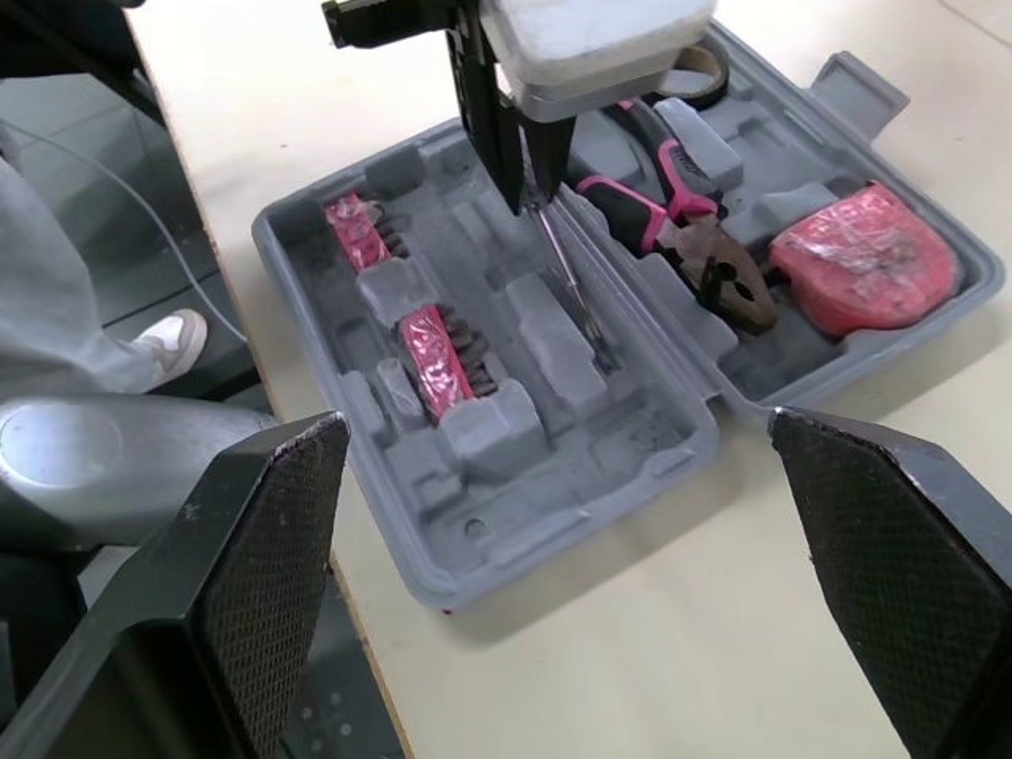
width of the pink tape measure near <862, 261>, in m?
Approximately 0.060 m.
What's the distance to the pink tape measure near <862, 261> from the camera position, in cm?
Approximately 22.9 cm.
